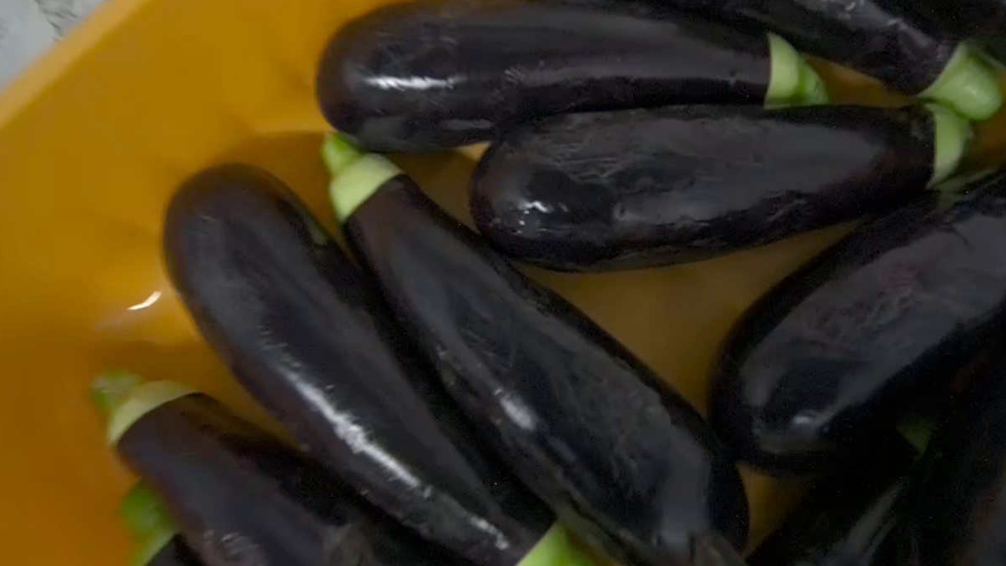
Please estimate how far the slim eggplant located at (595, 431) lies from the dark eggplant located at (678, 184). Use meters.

Measured in 3D, the distance from the slim eggplant located at (595, 431) to the dark eggplant located at (678, 184) is 0.064 meters.

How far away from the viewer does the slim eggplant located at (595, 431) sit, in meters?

The slim eggplant located at (595, 431) appears at a camera distance of 0.131 meters.

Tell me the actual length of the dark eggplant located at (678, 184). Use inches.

The true length of the dark eggplant located at (678, 184), not its pixel size, is 5.2 inches.

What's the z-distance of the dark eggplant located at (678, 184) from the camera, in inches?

The dark eggplant located at (678, 184) has a depth from the camera of 5.9 inches.

